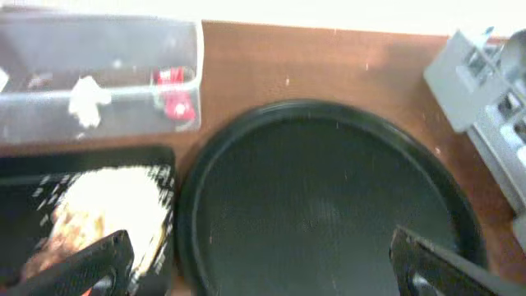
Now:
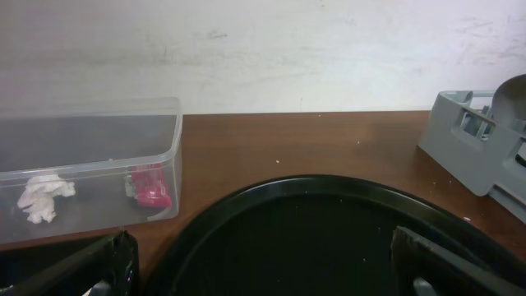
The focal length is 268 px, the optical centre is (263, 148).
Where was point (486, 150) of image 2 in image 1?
[477, 94]
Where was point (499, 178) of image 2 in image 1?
[478, 119]
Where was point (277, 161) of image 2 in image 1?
[287, 80]
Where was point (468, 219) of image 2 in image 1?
[438, 150]
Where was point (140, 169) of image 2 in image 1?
[170, 92]
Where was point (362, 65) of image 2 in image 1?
out of view
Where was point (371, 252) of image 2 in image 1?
[353, 171]
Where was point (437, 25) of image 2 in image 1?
out of view
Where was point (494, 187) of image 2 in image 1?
[471, 126]
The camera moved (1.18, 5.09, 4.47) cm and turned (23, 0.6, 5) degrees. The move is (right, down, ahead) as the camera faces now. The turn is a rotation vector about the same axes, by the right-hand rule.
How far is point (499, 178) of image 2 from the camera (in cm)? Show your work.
In image 1: (478, 119)
Lens distortion: small
Without the rotation = (478, 119) rotated by (-23, -0.6, -5) degrees = (480, 209)
Shift in y = 209 - 178 = 31 px
Pixels from centre = 209 - 148 = 61 px
Depth = (focal length * move down - pixels from centre * move ahead) / shift = (268 * 5.09 - 61 * 4.47) / 31 = (1364.12 - 272.67) / 31 = 1091.45 / 31 = 35.2 cm
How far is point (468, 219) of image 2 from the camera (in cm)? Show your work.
In image 1: (438, 150)
Lens distortion: small
Without the rotation = (438, 150) rotated by (-23, -0.6, -5) degrees = (452, 246)
Shift in y = 246 - 219 = 27 px
Pixels from centre = 246 - 148 = 98 px
Depth = (focal length * move down - pixels from centre * move ahead) / shift = (268 * 5.09 - 98 * 4.47) / 27 = (1364.12 - 438.06) / 27 = 926.06 / 27 = 34.3 cm
